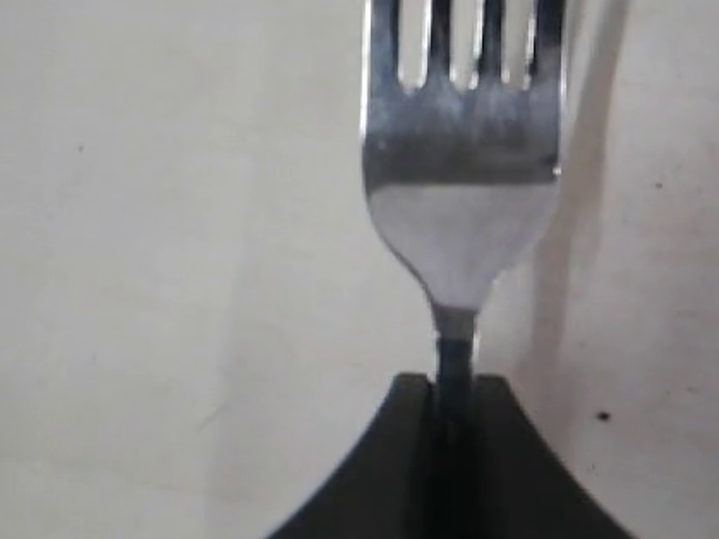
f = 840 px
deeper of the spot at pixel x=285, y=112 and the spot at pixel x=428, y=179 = the spot at pixel x=285, y=112
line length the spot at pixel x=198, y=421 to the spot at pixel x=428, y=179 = 0.076 m
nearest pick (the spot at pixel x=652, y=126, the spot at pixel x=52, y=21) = the spot at pixel x=652, y=126
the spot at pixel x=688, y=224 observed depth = 0.127 m
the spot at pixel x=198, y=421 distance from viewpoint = 0.163 m
